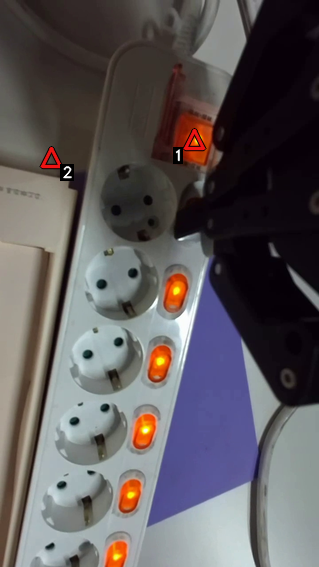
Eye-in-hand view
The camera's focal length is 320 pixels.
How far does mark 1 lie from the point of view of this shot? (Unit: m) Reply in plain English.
0.171 metres from the camera.
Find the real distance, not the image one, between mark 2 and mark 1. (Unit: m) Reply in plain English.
Roughly 0.082 metres.
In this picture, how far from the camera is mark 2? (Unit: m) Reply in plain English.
Somewhere near 0.187 metres.
